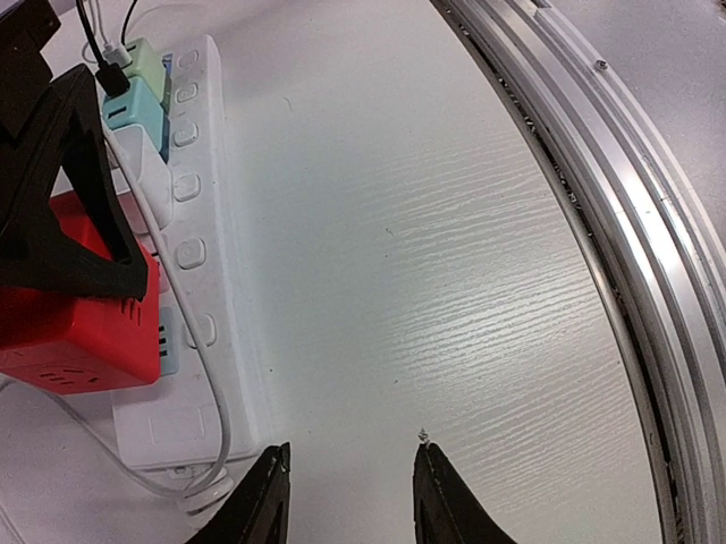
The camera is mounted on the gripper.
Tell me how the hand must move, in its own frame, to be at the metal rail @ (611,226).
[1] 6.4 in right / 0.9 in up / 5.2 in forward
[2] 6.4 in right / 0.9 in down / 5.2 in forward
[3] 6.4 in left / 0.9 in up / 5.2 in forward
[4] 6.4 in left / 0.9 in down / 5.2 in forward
1
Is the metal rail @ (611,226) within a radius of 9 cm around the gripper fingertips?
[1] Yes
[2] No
2
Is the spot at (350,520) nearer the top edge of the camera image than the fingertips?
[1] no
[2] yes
1
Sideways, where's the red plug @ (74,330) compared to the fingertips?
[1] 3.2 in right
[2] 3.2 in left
2
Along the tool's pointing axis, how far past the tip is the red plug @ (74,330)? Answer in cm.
1.3 cm
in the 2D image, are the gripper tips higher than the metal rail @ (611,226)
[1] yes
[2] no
2
